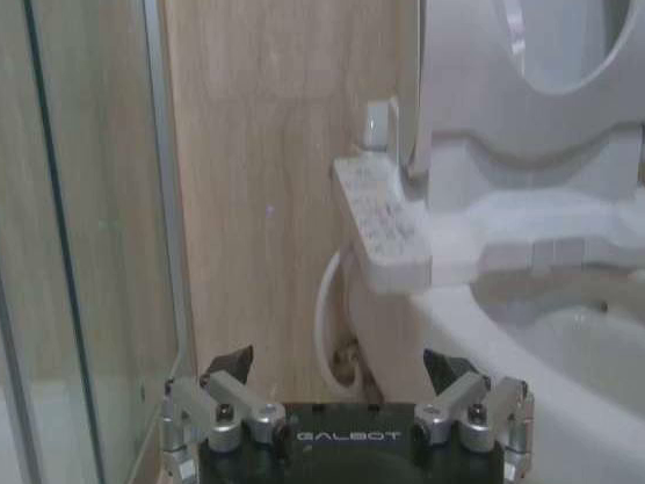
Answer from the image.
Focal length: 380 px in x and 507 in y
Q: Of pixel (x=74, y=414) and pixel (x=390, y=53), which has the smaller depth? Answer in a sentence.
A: Pixel (x=74, y=414) is closer to the camera.
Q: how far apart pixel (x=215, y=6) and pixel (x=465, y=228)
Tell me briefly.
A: roughly 56.1 cm
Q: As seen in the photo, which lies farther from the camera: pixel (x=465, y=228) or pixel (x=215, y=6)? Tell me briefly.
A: Looks like pixel (x=215, y=6).
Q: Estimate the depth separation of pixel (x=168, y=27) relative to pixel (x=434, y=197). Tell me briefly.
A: 18.8 cm, approximately.
